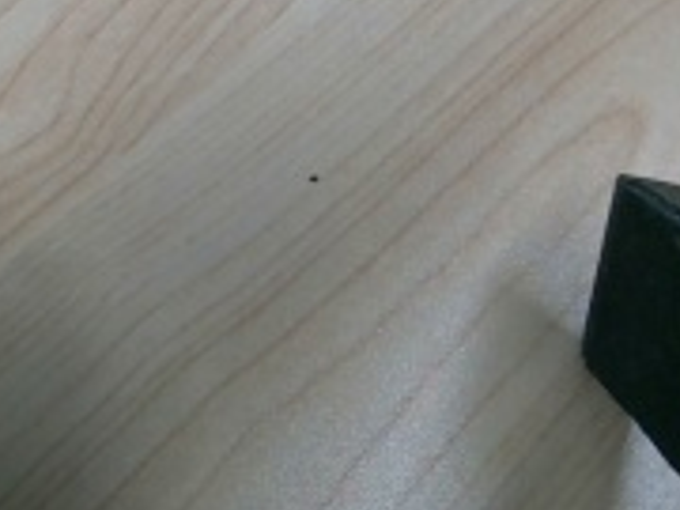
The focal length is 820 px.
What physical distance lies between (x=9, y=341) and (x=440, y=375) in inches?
2.11

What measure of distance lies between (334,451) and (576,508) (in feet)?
0.094

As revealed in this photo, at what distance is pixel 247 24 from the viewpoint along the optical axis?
0.399 ft

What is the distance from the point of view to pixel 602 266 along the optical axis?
9.2 centimetres

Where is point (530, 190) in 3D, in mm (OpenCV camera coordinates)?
(25, -9, 117)

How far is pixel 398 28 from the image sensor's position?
125mm

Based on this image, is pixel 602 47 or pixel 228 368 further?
pixel 602 47

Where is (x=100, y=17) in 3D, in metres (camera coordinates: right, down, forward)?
(-0.036, -0.036, 0.118)

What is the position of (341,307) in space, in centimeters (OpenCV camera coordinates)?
(0.0, 0.7, 10.6)

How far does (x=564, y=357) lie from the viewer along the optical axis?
0.355 feet

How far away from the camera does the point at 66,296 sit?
10.1 cm

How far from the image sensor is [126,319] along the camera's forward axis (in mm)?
101

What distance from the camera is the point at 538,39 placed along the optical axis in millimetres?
128

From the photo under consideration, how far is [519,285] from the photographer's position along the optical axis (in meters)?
0.111

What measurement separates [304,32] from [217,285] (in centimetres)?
4.2

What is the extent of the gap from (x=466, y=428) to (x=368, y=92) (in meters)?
0.049

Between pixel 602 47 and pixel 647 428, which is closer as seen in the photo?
pixel 647 428

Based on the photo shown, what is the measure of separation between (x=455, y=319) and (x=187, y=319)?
3.4cm

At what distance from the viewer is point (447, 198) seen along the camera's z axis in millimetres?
115

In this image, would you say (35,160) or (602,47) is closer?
(35,160)
